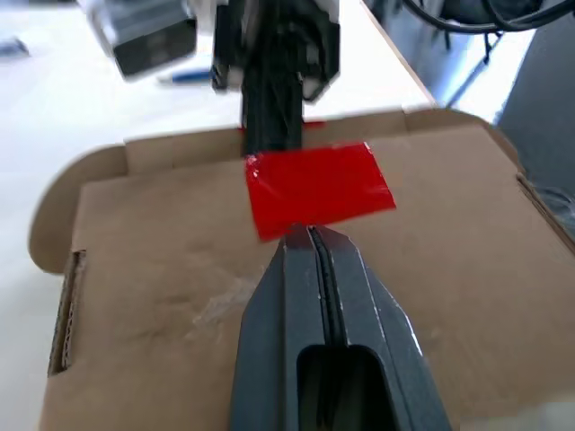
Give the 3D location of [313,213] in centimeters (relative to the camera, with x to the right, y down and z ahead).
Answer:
(0.8, -0.1, 11.5)

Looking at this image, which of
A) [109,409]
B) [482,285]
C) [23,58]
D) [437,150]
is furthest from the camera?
[23,58]

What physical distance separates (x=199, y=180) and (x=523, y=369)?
11.0 cm

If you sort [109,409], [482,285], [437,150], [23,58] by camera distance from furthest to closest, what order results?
[23,58] > [437,150] > [482,285] > [109,409]

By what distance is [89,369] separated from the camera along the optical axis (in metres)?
0.083

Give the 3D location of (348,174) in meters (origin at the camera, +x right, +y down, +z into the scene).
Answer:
(0.022, -0.015, 0.128)

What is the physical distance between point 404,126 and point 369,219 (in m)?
0.077

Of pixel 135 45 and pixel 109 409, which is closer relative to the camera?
pixel 109 409

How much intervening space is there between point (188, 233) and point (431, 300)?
0.242 feet

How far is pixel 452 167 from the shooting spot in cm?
13.4

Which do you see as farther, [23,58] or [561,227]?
[23,58]

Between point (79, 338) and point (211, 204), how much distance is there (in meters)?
0.053

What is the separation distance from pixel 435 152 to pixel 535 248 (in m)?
0.050

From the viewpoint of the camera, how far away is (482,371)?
8.7cm

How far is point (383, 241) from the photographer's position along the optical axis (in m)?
0.110

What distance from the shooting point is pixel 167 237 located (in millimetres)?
108

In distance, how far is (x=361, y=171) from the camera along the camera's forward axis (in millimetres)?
130

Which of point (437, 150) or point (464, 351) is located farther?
point (437, 150)

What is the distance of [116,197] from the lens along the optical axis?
120 millimetres

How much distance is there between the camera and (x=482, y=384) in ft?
0.277

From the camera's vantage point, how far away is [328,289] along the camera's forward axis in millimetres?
66

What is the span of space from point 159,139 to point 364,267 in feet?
0.390

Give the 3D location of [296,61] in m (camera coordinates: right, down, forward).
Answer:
(0.004, -0.067, 0.152)
